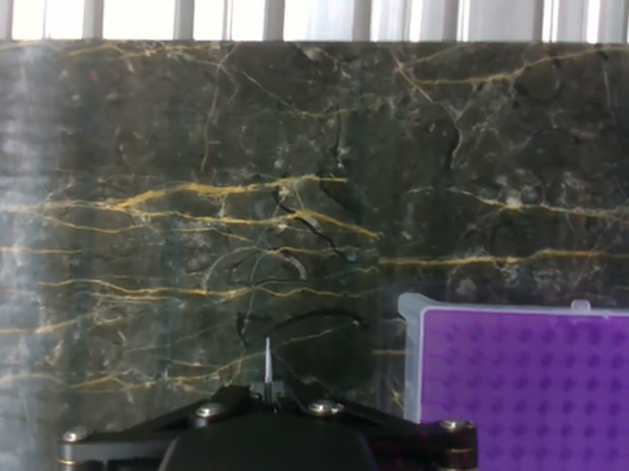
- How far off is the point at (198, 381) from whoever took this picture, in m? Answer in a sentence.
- The z-distance from the camera to the point at (198, 381) is 0.261 m.
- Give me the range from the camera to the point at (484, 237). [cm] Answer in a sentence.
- The depth of the point at (484, 237) is 26.8 cm.
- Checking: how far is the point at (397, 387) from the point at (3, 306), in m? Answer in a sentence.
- Going straight from the point at (397, 387) to the point at (3, 306) covers 0.178 m.
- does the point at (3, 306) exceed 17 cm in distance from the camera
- Yes.
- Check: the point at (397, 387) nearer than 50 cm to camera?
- Yes.
